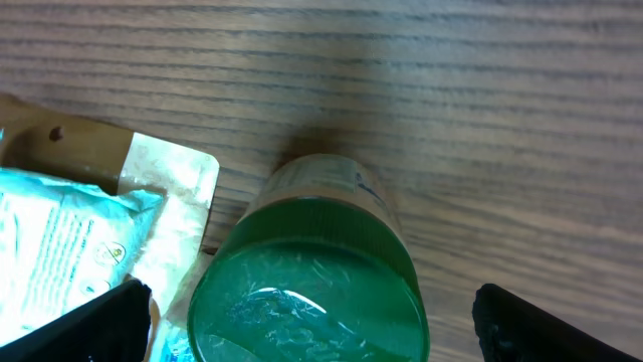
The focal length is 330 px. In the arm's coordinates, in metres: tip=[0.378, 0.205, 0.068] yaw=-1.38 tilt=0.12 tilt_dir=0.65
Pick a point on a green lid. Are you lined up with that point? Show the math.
Green lid: pixel (306, 296)
Spot straight below the gripper: (318, 299)
Error right in the picture ~ -0.002 m
Error up in the picture ~ 0.012 m
Picture right, in the arm's axes = (cos(yaw), sin(yaw)) = (cos(-1.38), sin(-1.38)) = (0.190, -0.982)
Picture up, in the arm's axes = (-sin(yaw), cos(yaw)) = (0.982, 0.190)
Move = error right * picture right + error up * picture up = -0.002 * (0.190, -0.982) + 0.012 * (0.982, 0.190) = (0.011, 0.004) m
Target = tip + move = (0.378, 0.205) + (0.011, 0.004) = (0.389, 0.209) m
Length of the move = sqrt(0.011**2 + 0.004**2) = 0.012 m
Lined up (within 0.02 m)? 0.012 < 0.02, so yes
